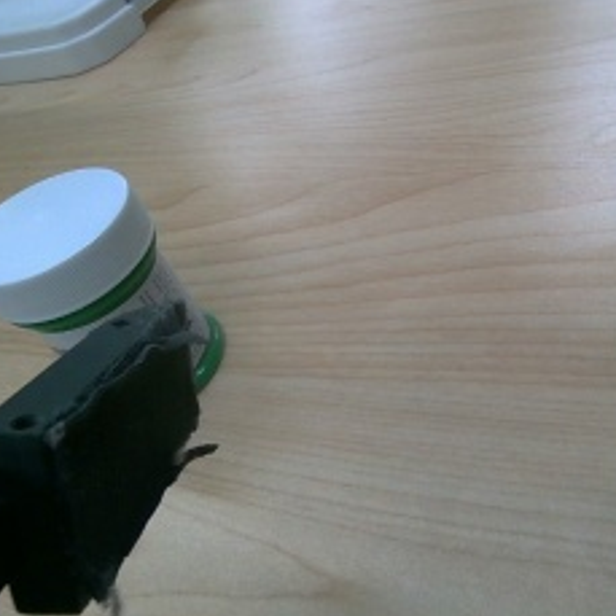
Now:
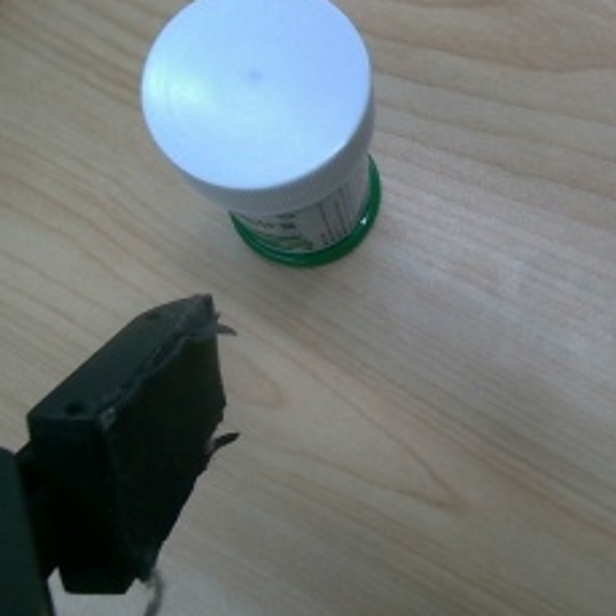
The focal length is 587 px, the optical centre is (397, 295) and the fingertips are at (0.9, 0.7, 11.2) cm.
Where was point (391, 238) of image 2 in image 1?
[234, 368]
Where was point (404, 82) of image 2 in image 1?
[238, 262]
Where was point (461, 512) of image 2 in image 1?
[346, 595]
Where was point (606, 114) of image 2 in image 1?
[402, 226]
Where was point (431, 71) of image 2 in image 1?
[259, 249]
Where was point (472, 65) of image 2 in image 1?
[290, 235]
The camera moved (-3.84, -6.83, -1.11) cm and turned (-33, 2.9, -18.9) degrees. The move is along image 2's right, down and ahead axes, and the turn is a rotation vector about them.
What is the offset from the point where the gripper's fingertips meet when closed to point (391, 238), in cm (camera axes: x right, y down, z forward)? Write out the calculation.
In image 1: (234, 368)
Lens distortion: small
Without the rotation = (234, 368) rotated by (33, -2.9, 18.9) degrees = (222, -61)
Parallax in y = -61 - 238 = -299 px
Pixels from centre = -61 - 295 = -356 px
Depth = (focal length * move down - pixels from centre * move ahead) / parallax = (587 * (-6.83) - (-356) * (-1.11)) / (-299) = (-4009.21 - 395.16) / (-299) = -4404.37 / (-299) = 14.7 cm
Right of the camera = (x - centre x) * depth / focal length = (391 - 397) * 14.7 / 587 = -0.2 cm
Down from the camera = (y - centre y) * depth / focal length = (238 - 295) * 14.7 / 587 = -1.4 cm
Offset = (right, down, depth) - fingertips = (-0.2, -1.4, 14.7) - (0.9, 0.7, 11.2) = (-1.1, -2.1, 3.5) cm
Between the fingers? no
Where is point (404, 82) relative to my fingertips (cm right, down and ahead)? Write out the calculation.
In image 1: (238, 262)
Lens distortion: small
Without the rotation = (238, 262) rotated by (33, -2.9, 18.9) degrees = (250, -211)
Parallax in y = -211 - 82 = -293 px
Pixels from centre = -211 - 295 = -506 px
Depth = (focal length * move down - pixels from centre * move ahead) / parallax = (587 * (-6.83) - (-506) * (-1.11)) / (-293) = (-4009.21 - 561.66) / (-293) = -4570.87 / (-293) = 15.6 cm
Right of the camera = (x - centre x) * depth / focal length = (404 - 397) * 15.6 / 587 = 0.2 cm
Down from the camera = (y - centre y) * depth / focal length = (82 - 295) * 15.6 / 587 = -5.7 cm
Offset = (right, down, depth) - fingertips = (0.2, -5.7, 15.6) - (0.9, 0.7, 11.2) = (-0.7, -6.4, 4.4) cm
Between the fingers? no
